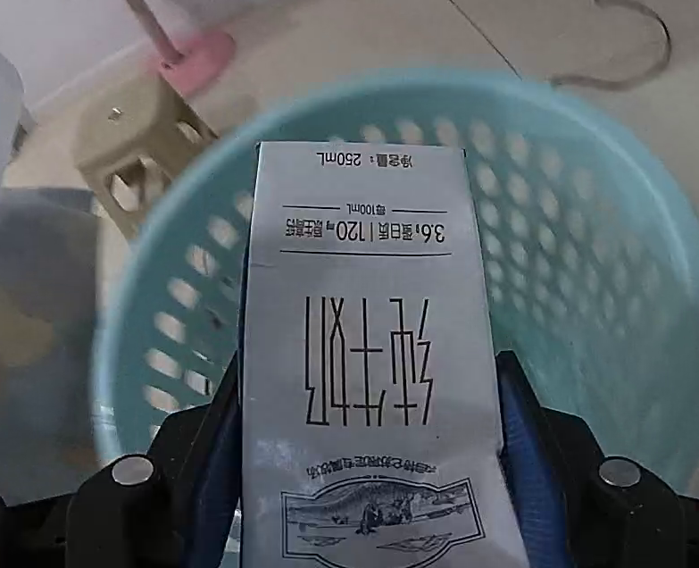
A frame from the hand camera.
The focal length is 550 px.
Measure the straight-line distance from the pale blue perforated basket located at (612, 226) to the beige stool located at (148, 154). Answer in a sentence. The beige stool located at (148, 154) lies at a distance from the pale blue perforated basket located at (612, 226) of about 97 centimeters.
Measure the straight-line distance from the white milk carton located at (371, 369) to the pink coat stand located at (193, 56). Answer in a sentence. The pink coat stand located at (193, 56) lies at a distance from the white milk carton located at (371, 369) of about 162 centimeters.
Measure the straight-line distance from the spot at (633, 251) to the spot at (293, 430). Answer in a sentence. The spot at (293, 430) lies at a distance from the spot at (633, 251) of about 18 centimeters.
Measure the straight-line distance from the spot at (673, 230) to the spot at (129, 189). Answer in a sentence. The spot at (129, 189) lies at a distance from the spot at (673, 230) of about 121 centimeters.
